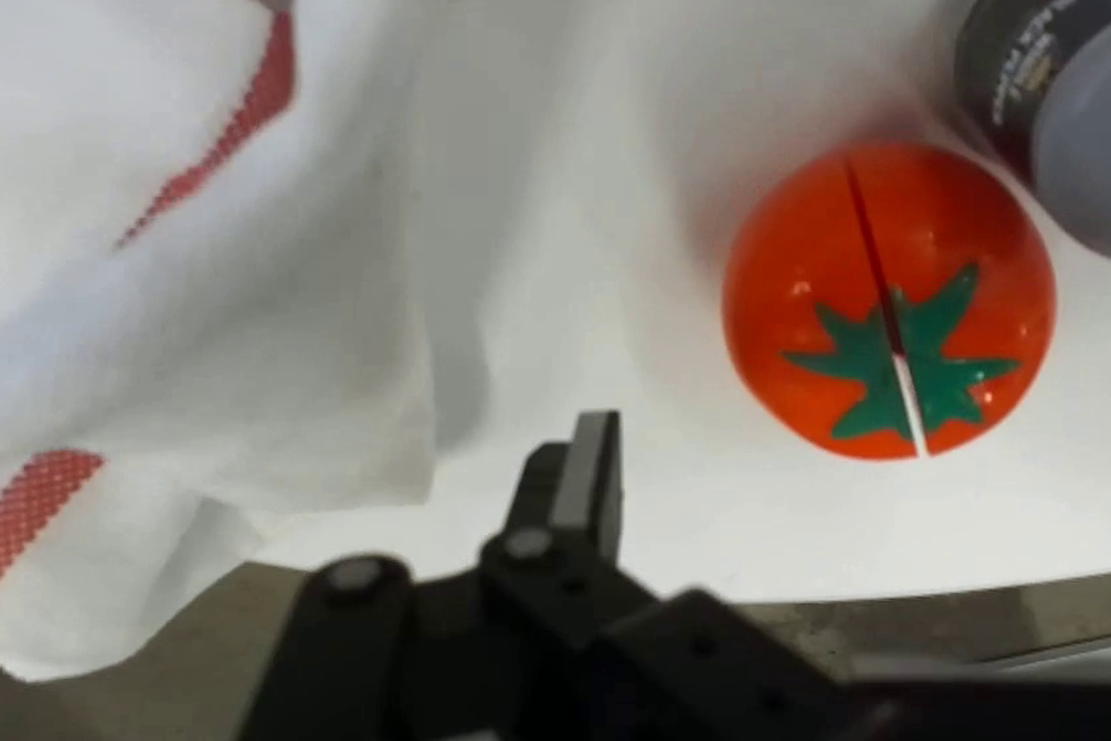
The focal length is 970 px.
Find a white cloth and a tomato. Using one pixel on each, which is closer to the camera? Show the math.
White cloth: pixel (139, 296), depth ≈ 10.6 cm
Tomato: pixel (889, 292), depth ≈ 16.0 cm
Depths: 10.6 < 16.0
Closer: white cloth
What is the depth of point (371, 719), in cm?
8.7
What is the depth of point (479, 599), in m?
0.113
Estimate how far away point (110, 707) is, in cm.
140.6
